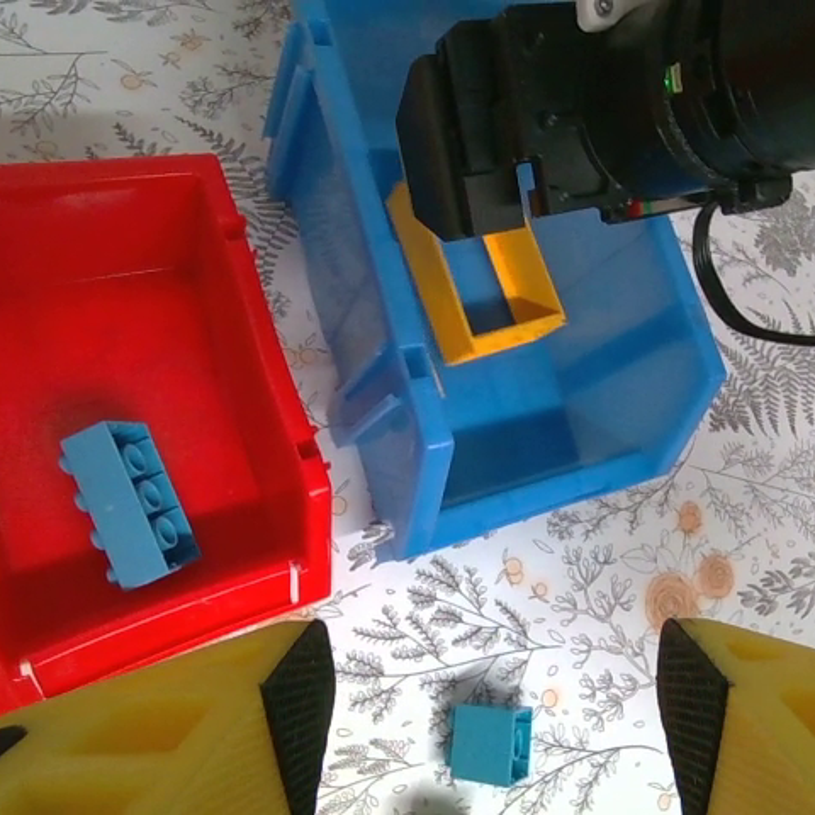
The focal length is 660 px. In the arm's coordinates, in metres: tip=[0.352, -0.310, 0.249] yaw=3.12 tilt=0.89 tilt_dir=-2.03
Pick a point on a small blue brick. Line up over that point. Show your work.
Small blue brick: at (491, 742)
Spot straight below the gripper: (256, 643)
Gap right in the image ≈ 0.103 m
Gap up in the image ≈ -0.044 m
Image right, in the arm's axes = (cos(yaw), sin(yaw)) = (cos(3.12), sin(3.12)) = (-1.000, 0.022)
Image up, in the arm's axes = (-sin(yaw), cos(yaw)) = (-0.022, -1.000)
Move = gap right × image right + gap up × image up = 0.103 × (-1.000, 0.022) + (-0.044) × (-0.022, -1.000) = (-0.102, 0.046) m
Goal = tip + move = (0.352, -0.310) + (-0.102, 0.046) = (0.250, -0.264) m
Distance to move = √((-0.102)² + 0.046²) = 0.112 m
Lined up before moving (within 0.02 m)? 0.112 ≥ 0.02, so no
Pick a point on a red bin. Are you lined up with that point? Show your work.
Red bin: at (257, 425)
Spot straight below the gripper: (256, 643)
Gap right in the image ≈ -0.013 m
Gap up in the image ≈ 0.086 m
Image right, in the arm's axes = (cos(yaw), sin(yaw)) = (cos(3.12), sin(3.12)) = (-1.000, 0.022)
Image up, in the arm's axes = (-sin(yaw), cos(yaw)) = (-0.022, -1.000)
Move = gap right × image right + gap up × image up = -0.013 × (-1.000, 0.022) + 0.086 × (-0.022, -1.000) = (0.011, -0.086) m
Goal = tip + move = (0.352, -0.310) + (0.011, -0.086) = (0.363, -0.396) m
Distance to move = √(0.011² + (-0.086)²) = 0.087 m
Lined up (within 0.02 m)? 0.087 ≥ 0.02, so no
